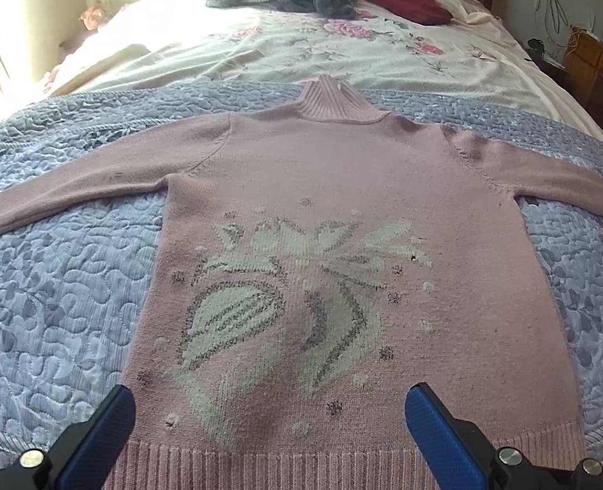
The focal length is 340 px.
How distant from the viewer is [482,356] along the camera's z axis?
26.4 cm

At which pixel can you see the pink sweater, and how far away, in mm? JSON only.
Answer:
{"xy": [325, 222], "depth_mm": 358}

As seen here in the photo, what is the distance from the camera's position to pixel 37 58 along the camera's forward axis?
1.126m

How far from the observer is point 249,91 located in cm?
58.4

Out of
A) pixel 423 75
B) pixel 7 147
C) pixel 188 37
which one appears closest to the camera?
pixel 7 147

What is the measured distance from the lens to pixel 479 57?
2.747 feet

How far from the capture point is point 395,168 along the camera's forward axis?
443mm

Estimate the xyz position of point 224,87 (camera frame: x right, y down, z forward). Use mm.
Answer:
(-137, -300, 579)

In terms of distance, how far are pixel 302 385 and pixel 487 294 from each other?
0.211 metres

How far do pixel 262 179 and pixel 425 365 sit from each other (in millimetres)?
277

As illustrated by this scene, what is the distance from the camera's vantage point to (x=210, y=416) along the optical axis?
0.700 ft

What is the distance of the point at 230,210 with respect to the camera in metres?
0.367

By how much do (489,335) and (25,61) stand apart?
1907mm

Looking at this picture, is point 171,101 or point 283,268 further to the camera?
point 171,101

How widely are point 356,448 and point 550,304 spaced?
0.260 m

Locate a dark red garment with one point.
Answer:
(408, 0)

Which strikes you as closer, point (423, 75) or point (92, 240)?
point (92, 240)

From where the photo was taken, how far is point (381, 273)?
0.320m

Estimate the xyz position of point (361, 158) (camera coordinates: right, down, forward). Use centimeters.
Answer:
(8.3, -12.0, 45.3)
